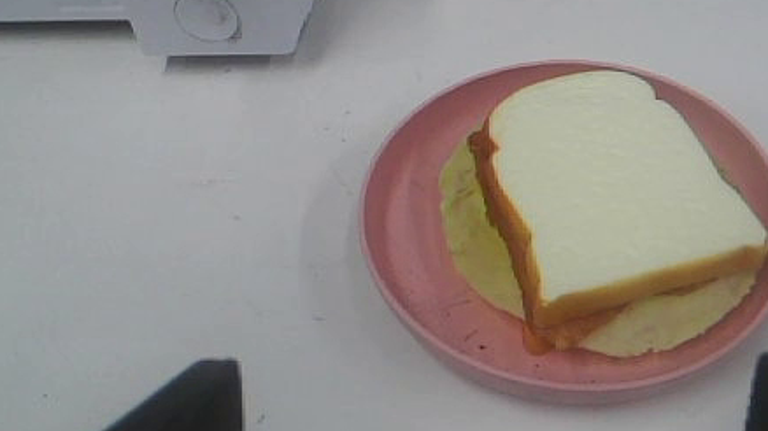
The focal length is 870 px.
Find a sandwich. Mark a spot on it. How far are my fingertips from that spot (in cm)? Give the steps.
Where the fingertips would meet: at (495, 420), depth: about 12.0 cm
Sandwich: at (621, 244), depth: about 38.5 cm
Ahead = object depth - fingertip depth = 38.5 - 12.0 = 26.5 cm
Right of the fingertips: about 5.6 cm
Down from the fingertips: about -0.9 cm
Distance = sqrt(ahead^2 + right^2 + down^2) = sqrt(26.5^2 + 5.6^2 + (-0.9)^2) = 27.1 cm
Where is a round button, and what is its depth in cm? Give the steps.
Location: (204, 14)
Opposite edges: (176, 16), (237, 16)
Size in the image = 237 - 176 = 61 px
Real size: about 3.5 cm
Depth = focal length * real size / size in the image = 870 * 3.5 / 61 = 49.9 cm
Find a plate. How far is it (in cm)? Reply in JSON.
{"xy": [477, 339], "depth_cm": 41.1}
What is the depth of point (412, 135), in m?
0.47
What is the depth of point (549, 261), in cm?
38.1
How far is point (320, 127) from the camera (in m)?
0.51
